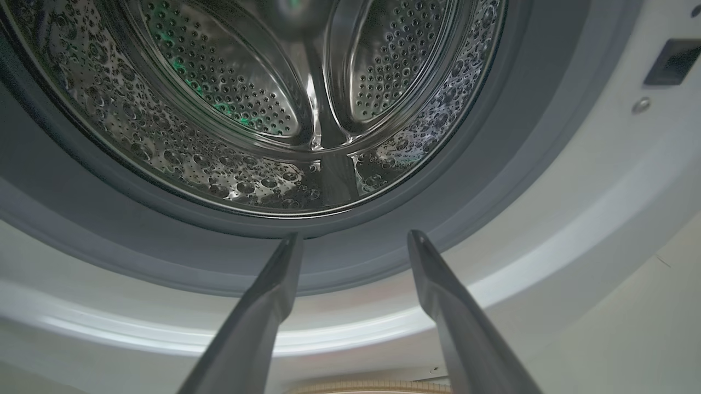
What is the depth value of the spot at pixel (351, 69)? Use a full sentence.
The spot at pixel (351, 69) is at a depth of 0.415 metres.
Is the spot at pixel (591, 208) farther from the camera than the spot at pixel (435, 63), or is it the other way around? Use a full sentence.
For the spot at pixel (591, 208) versus the spot at pixel (435, 63), the deeper object is the spot at pixel (435, 63).
Give me the range from the camera to the spot at pixel (472, 228). Use a full sentence.
The camera is separated from the spot at pixel (472, 228) by 0.187 metres.
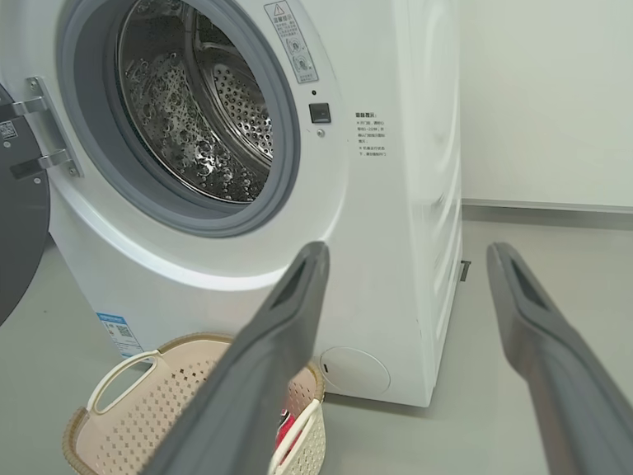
What is the depth value of the spot at pixel (194, 166)? Use a full sentence.
The spot at pixel (194, 166) is at a depth of 0.763 metres.
Is the spot at pixel (290, 152) farther from the camera than the spot at pixel (21, 423), or is it the other way around? Use a full sentence.
For the spot at pixel (290, 152) versus the spot at pixel (21, 423), the deeper object is the spot at pixel (21, 423).
Give me the range from the camera to the spot at pixel (264, 322). Use a full sentence.
The camera is separated from the spot at pixel (264, 322) by 0.087 metres.
